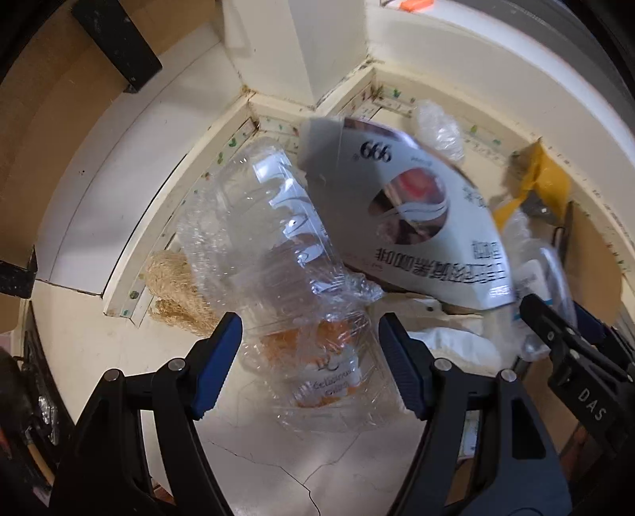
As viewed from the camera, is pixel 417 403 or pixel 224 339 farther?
pixel 224 339

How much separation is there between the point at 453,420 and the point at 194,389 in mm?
79

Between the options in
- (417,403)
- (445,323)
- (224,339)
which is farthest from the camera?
(445,323)

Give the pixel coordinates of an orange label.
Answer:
[336, 335]

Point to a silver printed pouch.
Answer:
[405, 222]

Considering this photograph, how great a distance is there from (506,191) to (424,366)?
0.234 metres

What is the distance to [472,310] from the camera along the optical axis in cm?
14.6

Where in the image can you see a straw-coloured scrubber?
[175, 290]

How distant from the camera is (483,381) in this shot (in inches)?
2.44

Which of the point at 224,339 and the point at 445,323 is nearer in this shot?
the point at 224,339

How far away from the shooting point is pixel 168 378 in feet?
0.207

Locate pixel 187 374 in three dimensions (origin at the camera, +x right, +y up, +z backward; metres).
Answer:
(-0.043, -0.041, -0.069)

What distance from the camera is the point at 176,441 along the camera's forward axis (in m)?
0.041

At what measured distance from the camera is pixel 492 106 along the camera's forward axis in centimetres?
19.0

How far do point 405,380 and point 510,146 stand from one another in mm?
305

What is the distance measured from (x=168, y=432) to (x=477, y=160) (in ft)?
1.027

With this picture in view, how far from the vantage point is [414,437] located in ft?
0.511

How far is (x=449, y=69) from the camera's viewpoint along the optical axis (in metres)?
0.195

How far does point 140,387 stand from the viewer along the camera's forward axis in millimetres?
61

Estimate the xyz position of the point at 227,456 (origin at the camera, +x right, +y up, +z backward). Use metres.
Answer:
(-0.089, -0.214, -0.181)
